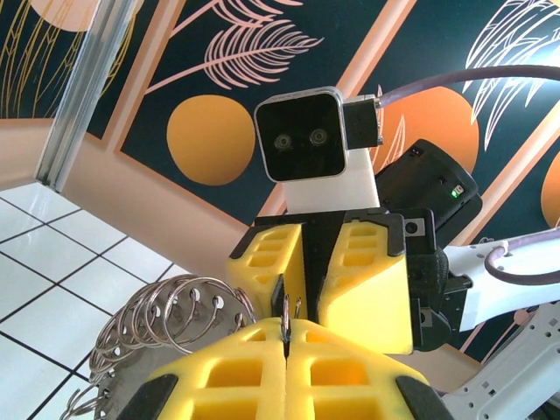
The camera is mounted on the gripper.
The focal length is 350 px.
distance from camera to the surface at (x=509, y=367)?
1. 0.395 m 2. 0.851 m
1
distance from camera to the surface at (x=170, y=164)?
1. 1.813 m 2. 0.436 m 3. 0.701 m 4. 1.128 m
3
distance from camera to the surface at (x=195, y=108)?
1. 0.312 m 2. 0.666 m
2
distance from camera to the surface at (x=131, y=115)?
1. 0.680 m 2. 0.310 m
1
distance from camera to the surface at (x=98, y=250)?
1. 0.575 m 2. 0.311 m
1
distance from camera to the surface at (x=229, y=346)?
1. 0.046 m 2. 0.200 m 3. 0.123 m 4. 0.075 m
4
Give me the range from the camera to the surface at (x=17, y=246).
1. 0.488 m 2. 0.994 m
1
